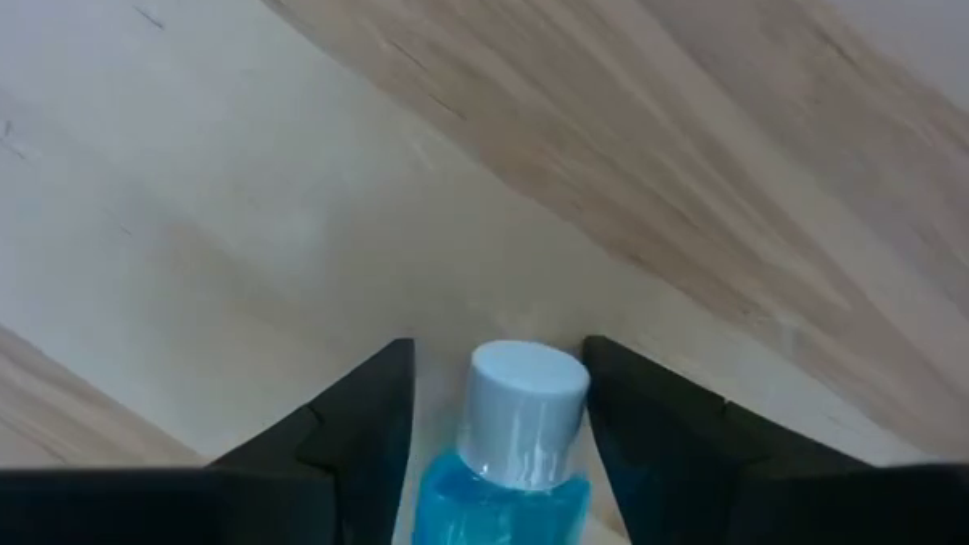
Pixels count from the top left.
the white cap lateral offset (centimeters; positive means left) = -0.3
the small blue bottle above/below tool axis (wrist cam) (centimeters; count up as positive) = -2.1
